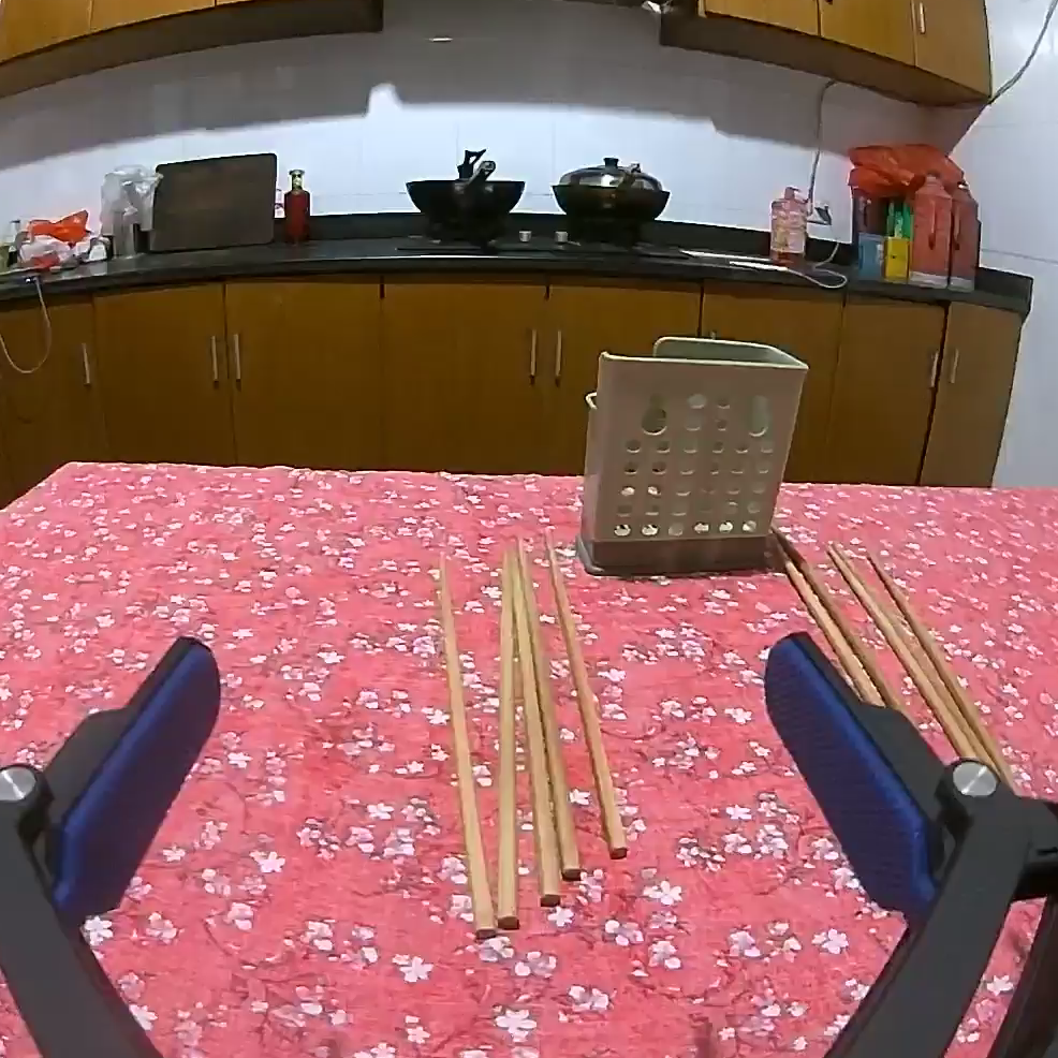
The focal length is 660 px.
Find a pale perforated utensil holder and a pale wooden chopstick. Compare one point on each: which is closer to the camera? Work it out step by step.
Pale perforated utensil holder: pixel (691, 426), depth ~ 38.3 cm
Pale wooden chopstick: pixel (525, 562), depth ~ 42.4 cm
Comparison: 38.3 < 42.4
Closer: pale perforated utensil holder
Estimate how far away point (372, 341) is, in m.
1.479
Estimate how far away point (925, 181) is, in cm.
163.3
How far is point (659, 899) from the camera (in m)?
0.192
